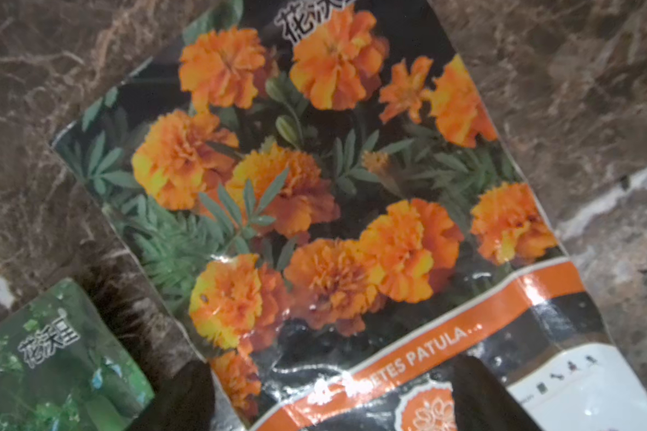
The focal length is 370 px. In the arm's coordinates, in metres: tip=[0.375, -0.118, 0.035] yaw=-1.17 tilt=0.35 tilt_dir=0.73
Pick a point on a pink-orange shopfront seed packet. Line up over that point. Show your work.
Pink-orange shopfront seed packet: at (301, 176)
Spot straight below the gripper: (340, 333)
Gap right in the image: about -0.012 m
Gap up in the image: about 0.046 m
Image right, in the arm's axes = (cos(yaw), sin(yaw)) = (cos(-1.17), sin(-1.17)) = (0.390, -0.921)
Image up, in the arm's axes = (-sin(yaw), cos(yaw)) = (0.921, 0.390)
Move = gap right * image right + gap up * image up = -0.012 * (0.390, -0.921) + 0.046 * (0.921, 0.390) = (0.038, 0.029) m
Goal = tip + move = (0.375, -0.118) + (0.038, 0.029) = (0.413, -0.089) m
Distance to move = sqrt(0.038^2 + 0.029^2) = 0.048 m
Lined up before moving (within 0.02 m)? 0.048 >= 0.02, so no
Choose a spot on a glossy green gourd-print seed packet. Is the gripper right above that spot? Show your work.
Glossy green gourd-print seed packet: at (13, 415)
Spot straight below the gripper: (340, 333)
Gap right in the image: about -0.119 m
Gap up in the image: about -0.038 m
Image right, in the arm's axes = (cos(yaw), sin(yaw)) = (cos(-1.17), sin(-1.17)) = (0.390, -0.921)
Image up, in the arm's axes = (-sin(yaw), cos(yaw)) = (0.921, 0.390)
Move = gap right * image right + gap up * image up = -0.119 * (0.390, -0.921) + (-0.038) * (0.921, 0.390) = (-0.081, 0.095) m
Goal = tip + move = (0.375, -0.118) + (-0.081, 0.095) = (0.294, -0.023) m
Distance to move = sqrt((-0.081)^2 + 0.095^2) = 0.125 m
Lined up (within 0.02 m)? 0.125 >= 0.02, so no
